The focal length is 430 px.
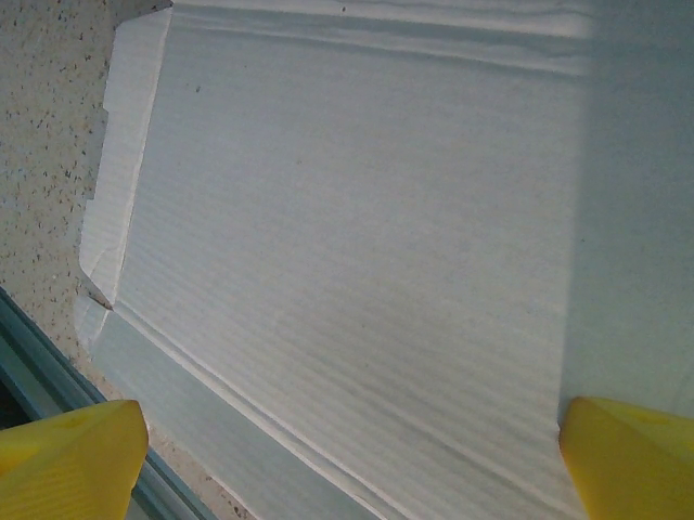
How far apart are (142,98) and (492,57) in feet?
0.471

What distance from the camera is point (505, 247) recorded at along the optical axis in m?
0.099

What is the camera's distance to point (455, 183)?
0.106 m

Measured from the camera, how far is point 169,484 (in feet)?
0.557

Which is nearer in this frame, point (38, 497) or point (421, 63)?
point (38, 497)

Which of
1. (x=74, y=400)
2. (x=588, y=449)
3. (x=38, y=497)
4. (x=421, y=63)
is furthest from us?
(x=74, y=400)

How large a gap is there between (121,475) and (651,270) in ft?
0.376

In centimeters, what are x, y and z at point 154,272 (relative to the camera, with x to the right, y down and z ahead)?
(-7.9, 0.3, 17.2)

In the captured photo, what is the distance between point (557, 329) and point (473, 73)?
6.4 cm

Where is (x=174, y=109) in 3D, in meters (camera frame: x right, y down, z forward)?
(-0.068, -0.060, 0.165)

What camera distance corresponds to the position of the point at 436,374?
4.29 inches

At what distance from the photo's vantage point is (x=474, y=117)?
0.103 meters

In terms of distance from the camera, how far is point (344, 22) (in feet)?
0.402

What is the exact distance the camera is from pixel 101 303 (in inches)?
7.67

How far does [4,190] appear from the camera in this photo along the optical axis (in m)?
0.251

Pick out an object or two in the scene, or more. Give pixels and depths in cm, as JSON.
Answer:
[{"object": "wide panel", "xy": [358, 239], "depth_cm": 12.1}]

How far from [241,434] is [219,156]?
98 millimetres

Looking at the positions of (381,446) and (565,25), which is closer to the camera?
(565,25)
